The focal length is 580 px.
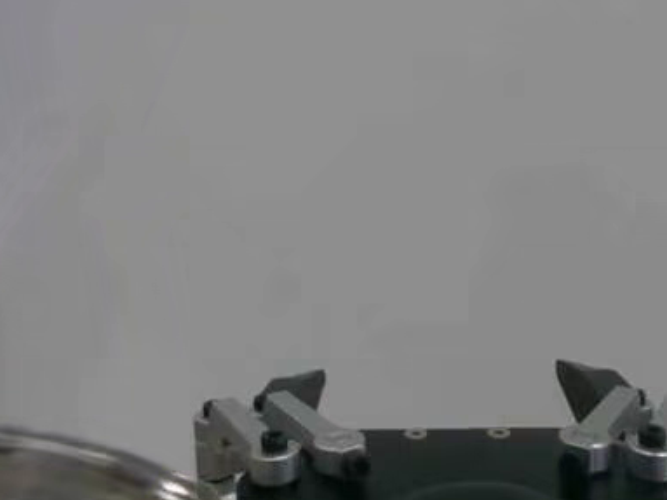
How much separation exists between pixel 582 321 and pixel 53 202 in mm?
745

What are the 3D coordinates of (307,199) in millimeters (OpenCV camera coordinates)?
(-29, -62, 717)

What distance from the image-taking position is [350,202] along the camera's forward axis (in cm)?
69.1

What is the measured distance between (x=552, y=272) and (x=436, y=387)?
171mm

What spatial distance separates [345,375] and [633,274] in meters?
0.323

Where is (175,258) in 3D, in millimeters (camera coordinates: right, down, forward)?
(-200, 11, 776)

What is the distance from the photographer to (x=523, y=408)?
1.810 ft

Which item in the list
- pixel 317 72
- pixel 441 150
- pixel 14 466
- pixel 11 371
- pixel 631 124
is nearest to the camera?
pixel 14 466

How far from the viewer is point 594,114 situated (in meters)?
0.590

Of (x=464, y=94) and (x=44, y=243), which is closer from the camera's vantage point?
(x=464, y=94)

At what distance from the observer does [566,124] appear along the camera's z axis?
600 mm

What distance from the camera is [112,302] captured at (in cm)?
80.1

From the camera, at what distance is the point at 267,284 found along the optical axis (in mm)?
710

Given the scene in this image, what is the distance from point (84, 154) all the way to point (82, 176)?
1.38 inches

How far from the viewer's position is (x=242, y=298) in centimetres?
72.0

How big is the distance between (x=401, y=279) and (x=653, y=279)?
26.4 centimetres

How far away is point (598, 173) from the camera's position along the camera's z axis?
0.575 metres

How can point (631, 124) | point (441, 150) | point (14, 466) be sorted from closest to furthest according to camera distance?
point (14, 466) → point (631, 124) → point (441, 150)

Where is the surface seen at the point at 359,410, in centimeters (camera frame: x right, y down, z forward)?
(3.0, 17.3, 62.4)

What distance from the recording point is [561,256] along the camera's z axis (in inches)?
22.50

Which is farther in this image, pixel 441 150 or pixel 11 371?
pixel 11 371

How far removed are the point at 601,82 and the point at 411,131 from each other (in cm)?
22.2
